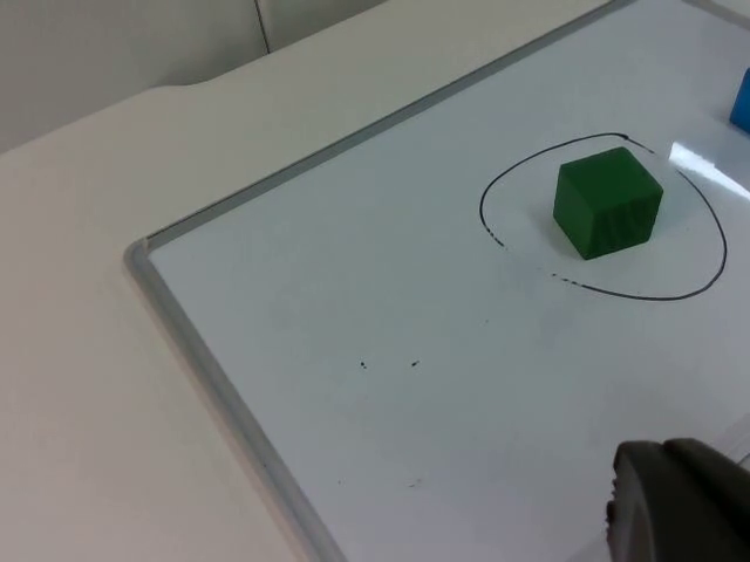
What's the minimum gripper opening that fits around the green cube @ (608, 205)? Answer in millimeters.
74

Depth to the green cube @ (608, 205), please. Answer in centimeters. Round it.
46

